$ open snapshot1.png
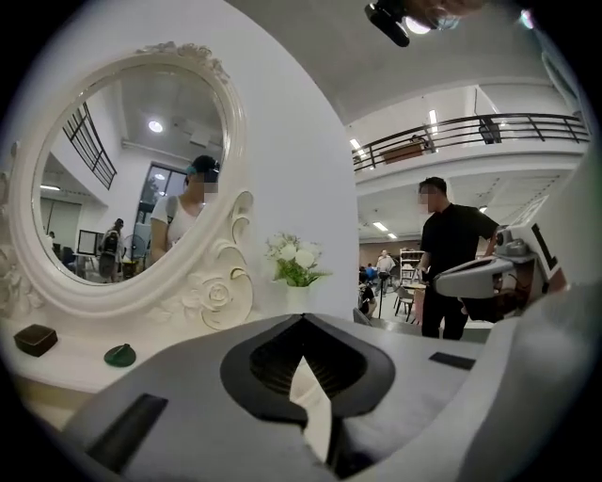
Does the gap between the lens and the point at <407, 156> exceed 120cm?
yes
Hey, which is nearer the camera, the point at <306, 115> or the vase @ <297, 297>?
the vase @ <297, 297>
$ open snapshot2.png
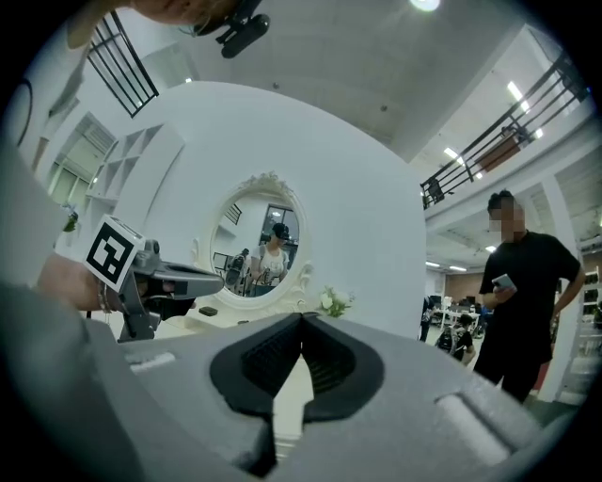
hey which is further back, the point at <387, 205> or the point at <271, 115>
the point at <271, 115>
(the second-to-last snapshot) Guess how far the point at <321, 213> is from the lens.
57.8cm
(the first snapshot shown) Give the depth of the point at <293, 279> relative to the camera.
32.5cm
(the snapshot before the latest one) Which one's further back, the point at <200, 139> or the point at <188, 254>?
the point at <200, 139>
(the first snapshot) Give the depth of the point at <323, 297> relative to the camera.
55.5cm
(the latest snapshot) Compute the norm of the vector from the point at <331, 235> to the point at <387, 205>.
42.5cm
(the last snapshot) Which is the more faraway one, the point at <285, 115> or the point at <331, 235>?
the point at <285, 115>
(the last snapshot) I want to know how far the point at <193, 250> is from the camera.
63.4cm
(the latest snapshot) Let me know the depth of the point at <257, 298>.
60.7cm
